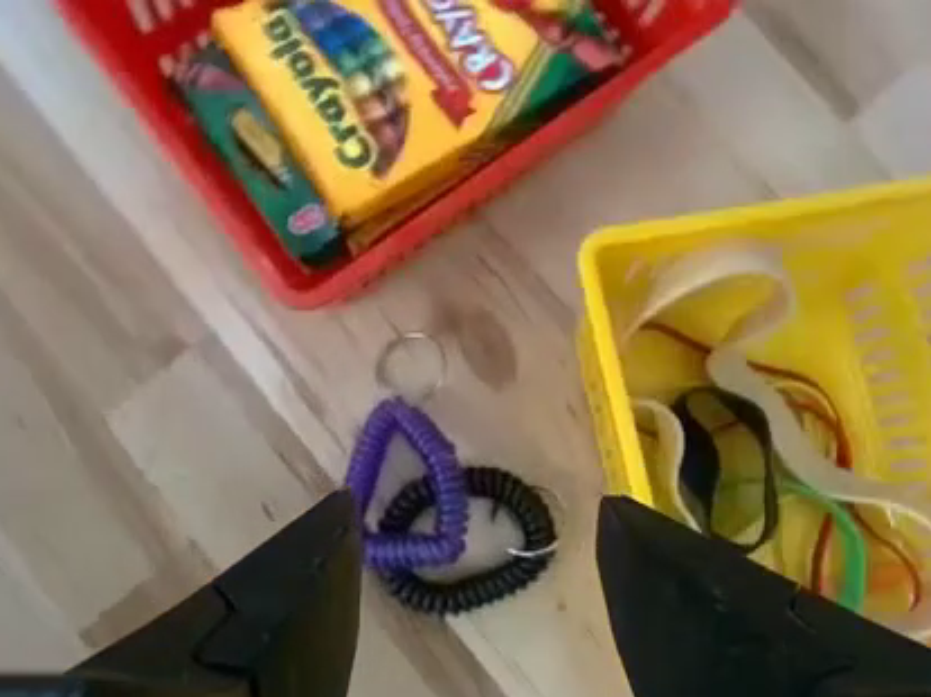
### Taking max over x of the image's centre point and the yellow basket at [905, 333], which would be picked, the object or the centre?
the object

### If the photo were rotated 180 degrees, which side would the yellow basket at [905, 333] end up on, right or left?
left

